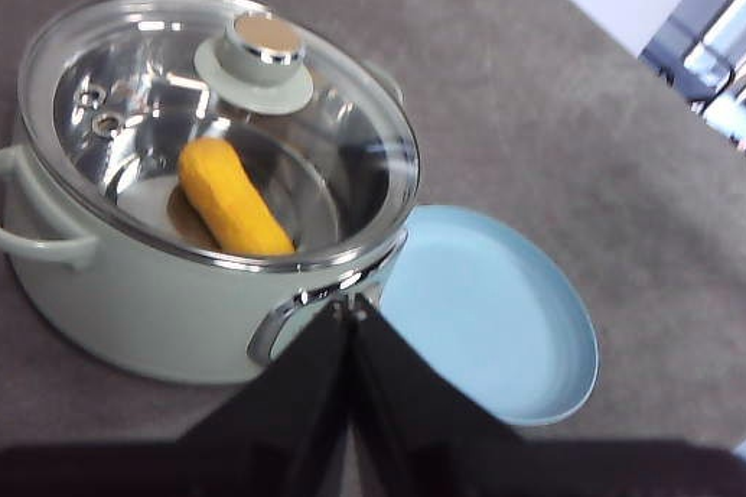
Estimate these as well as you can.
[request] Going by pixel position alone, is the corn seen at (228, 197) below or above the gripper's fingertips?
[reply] The corn seen at (228, 197) appears above the gripper's fingertips in the image.
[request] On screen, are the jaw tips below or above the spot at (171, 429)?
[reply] In the 2D image, the jaw tips are above the spot at (171, 429).
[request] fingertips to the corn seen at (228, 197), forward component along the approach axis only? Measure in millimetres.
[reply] That'd be 278 millimetres.
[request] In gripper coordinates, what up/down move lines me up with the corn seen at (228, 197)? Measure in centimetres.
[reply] It's 8.5 centimetres down in the gripper's frame.
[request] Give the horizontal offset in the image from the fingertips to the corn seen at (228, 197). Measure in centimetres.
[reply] From here, 7.8 centimetres left.
